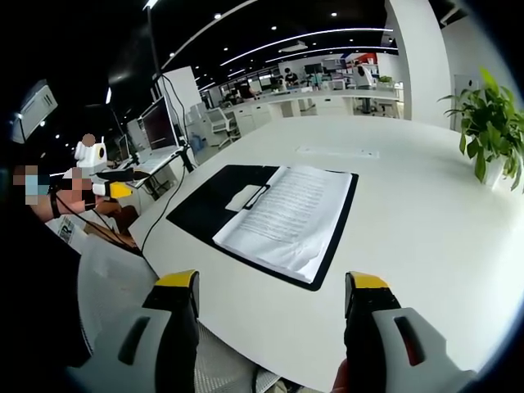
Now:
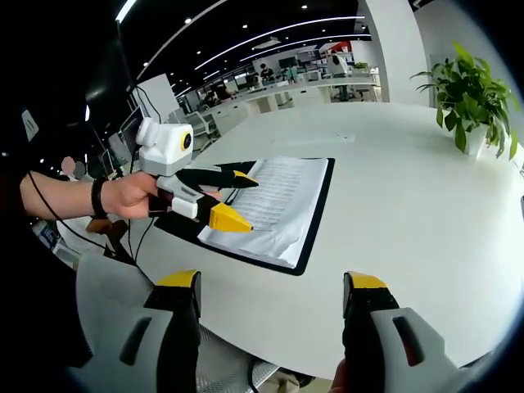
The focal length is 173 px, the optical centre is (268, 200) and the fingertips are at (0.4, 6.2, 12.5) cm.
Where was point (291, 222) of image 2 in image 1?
[312, 236]
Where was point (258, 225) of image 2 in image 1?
[278, 235]
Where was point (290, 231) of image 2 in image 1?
[310, 245]
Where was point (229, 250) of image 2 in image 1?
[246, 256]
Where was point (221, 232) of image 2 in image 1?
[238, 237]
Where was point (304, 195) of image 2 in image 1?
[326, 209]
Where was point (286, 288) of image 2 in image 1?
[301, 303]
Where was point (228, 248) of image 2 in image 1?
[244, 255]
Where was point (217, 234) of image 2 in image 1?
[234, 238]
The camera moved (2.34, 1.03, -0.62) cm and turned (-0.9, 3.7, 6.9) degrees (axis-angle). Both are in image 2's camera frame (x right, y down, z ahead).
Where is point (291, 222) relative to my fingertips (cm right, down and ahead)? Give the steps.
In image 1: (312, 236)
Lens distortion: too large to triangulate
Depth by eye: about 29.1 cm
Right of the camera = (x - centre x) * depth / focal length = (291 - 268) * 29.1 / 173 = 3.9 cm
Down from the camera = (y - centre y) * depth / focal length = (222 - 200) * 29.1 / 173 = 3.7 cm
From the fingertips = (right, down, depth) - fingertips = (3.9, 3.7, 29.1) - (0.4, 6.2, 12.5) = (3.5, -2.5, 16.6) cm
Between the fingers? no
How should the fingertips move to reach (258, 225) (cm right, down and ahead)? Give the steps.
In image 1: (278, 235)
Lens distortion: small
With the camera's turn undone = (278, 235) rotated by (0.9, -3.7, -6.9) degrees = (271, 231)
Shift in x = 271 - 258 = 13 px
Pixels from centre = 271 - 268 = 3 px
Depth = (focal length * move right - pixels from centre * move ahead) / shift = (173 * 2.34 - 3 * (-0.62)) / 13 = (404.82 - (-1.86)) / 13 = 406.68 / 13 = 31.3 cm
Right of the camera = (x - centre x) * depth / focal length = (258 - 268) * 31.3 / 173 = -1.8 cm
Down from the camera = (y - centre y) * depth / focal length = (225 - 200) * 31.3 / 173 = 4.5 cm
From the fingertips = (right, down, depth) - fingertips = (-1.8, 4.5, 31.3) - (0.4, 6.2, 12.5) = (-2.2, -1.7, 18.8) cm
Between the fingers? no
